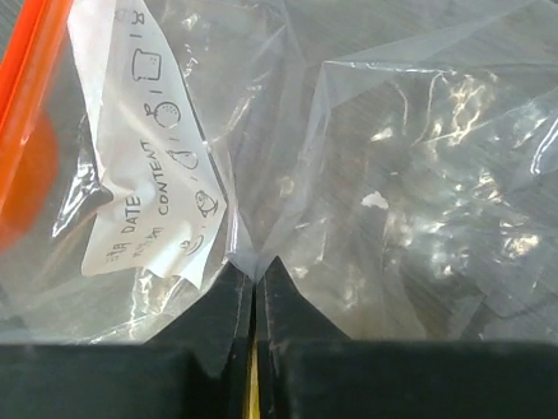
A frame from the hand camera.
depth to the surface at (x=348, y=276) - 8 in
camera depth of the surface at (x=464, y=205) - 7 in
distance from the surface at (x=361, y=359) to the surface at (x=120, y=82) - 5 in
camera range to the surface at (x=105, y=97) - 6 in
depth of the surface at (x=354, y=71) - 8 in
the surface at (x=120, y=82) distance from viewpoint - 6 in
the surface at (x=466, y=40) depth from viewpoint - 7 in
